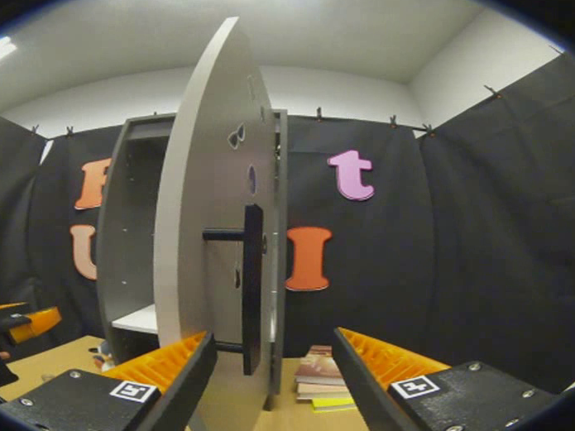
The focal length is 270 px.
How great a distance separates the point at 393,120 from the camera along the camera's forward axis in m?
1.12

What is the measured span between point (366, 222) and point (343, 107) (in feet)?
4.69

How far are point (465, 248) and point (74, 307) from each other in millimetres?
1633

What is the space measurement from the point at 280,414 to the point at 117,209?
2.349 ft

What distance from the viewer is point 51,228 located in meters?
0.85

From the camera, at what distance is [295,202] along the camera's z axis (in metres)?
0.99

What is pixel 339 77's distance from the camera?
204.9 centimetres

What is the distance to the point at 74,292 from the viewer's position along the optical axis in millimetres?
823

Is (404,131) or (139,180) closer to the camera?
(139,180)

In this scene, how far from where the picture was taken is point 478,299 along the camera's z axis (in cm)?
70.9

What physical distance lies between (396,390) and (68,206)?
1.33 m

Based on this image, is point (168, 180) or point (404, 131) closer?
point (168, 180)

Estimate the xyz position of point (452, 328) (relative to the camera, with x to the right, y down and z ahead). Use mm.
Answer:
(636, 464, 772)

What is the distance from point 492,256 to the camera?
0.70 m

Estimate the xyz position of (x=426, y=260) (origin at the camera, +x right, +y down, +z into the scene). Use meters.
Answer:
(0.563, 0.193, 0.944)

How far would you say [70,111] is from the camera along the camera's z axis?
171.6 cm

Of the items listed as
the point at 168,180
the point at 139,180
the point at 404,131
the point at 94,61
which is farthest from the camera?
the point at 94,61

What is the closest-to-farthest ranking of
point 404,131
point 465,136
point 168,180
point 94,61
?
point 168,180 < point 465,136 < point 404,131 < point 94,61

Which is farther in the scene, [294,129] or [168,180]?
[294,129]

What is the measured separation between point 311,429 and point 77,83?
338.3 cm

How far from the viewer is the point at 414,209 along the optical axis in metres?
0.99

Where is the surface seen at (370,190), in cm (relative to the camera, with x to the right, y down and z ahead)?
(32.8, -11.4, 100.6)

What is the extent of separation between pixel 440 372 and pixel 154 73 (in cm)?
271.8
